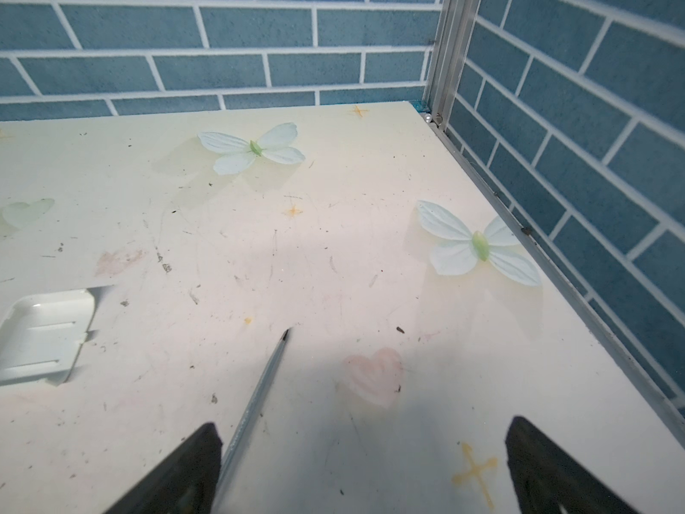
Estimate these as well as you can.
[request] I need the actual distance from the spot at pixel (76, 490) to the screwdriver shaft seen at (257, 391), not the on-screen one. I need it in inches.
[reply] About 3.3 in.
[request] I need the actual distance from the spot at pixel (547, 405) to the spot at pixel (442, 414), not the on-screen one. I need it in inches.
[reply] About 2.5 in.
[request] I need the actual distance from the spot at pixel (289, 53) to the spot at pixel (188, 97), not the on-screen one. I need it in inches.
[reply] About 5.4 in.
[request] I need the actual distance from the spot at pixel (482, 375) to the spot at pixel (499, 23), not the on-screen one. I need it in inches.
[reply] About 14.0 in.
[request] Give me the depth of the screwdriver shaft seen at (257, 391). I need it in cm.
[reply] 16.0 cm from the camera.
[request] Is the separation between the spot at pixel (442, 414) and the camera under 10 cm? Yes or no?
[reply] no
